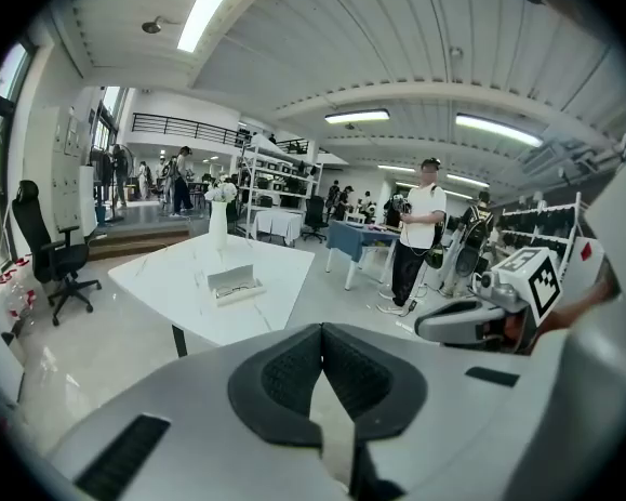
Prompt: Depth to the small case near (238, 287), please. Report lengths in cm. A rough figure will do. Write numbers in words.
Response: fifty-one centimetres

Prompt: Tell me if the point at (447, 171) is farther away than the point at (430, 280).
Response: yep

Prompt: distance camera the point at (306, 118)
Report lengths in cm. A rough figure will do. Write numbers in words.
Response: three hundred twenty-four centimetres

